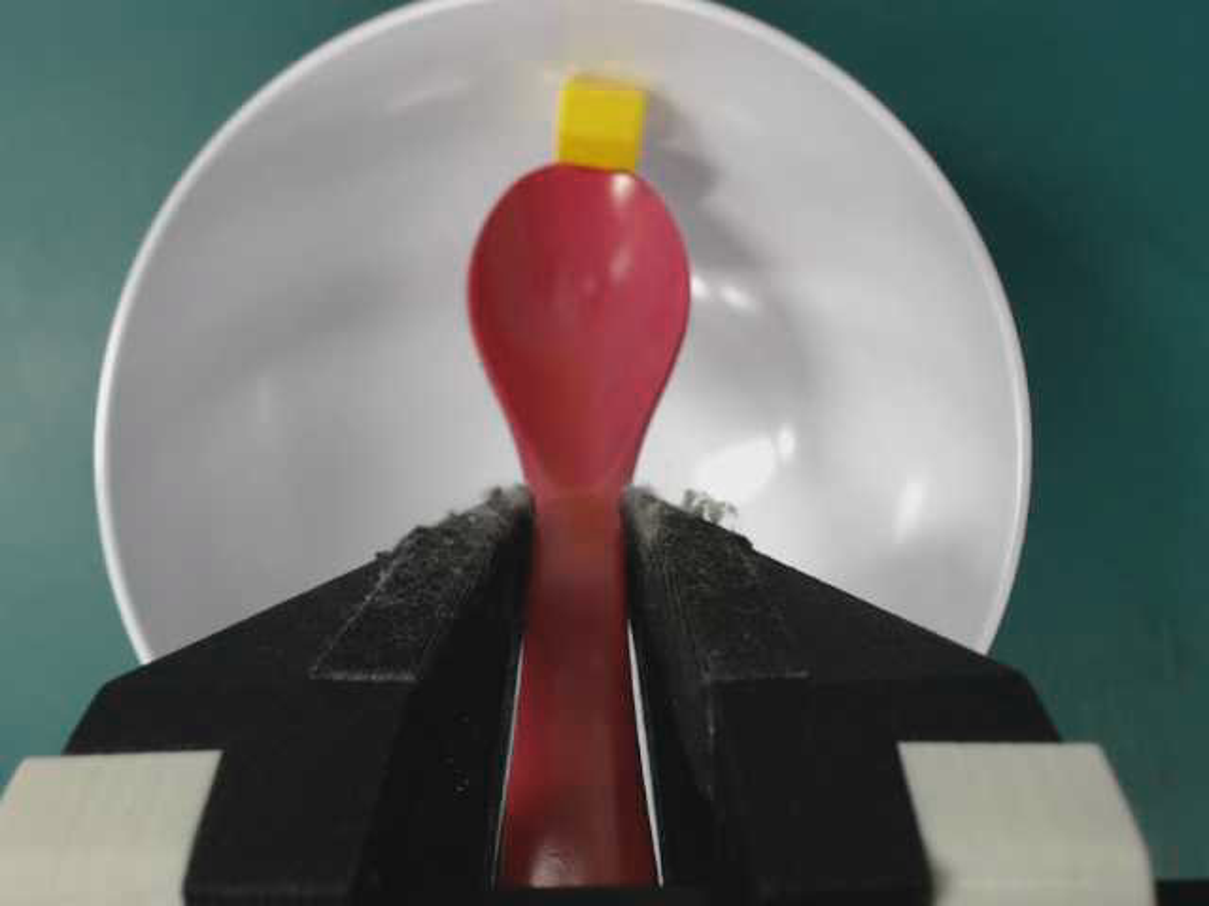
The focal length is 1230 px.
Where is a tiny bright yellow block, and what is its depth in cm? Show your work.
Pixel: (601, 123)
Opposite edges: (558, 117), (642, 130)
Apparent size = sqrt((642 - 558)^2 + (130 - 117)^2) = 85 px
Physical size ≈ 1.4 cm
Depth = focal length * physical size / apparent size = 1230 * 1.4 / 85 = 20.3 cm
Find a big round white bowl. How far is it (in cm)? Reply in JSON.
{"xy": [267, 378], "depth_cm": 23.0}
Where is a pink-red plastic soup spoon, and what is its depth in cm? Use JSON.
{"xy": [577, 435], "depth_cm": 17.8}
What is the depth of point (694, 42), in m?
0.20
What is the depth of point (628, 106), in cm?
20.6
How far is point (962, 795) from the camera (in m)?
0.08
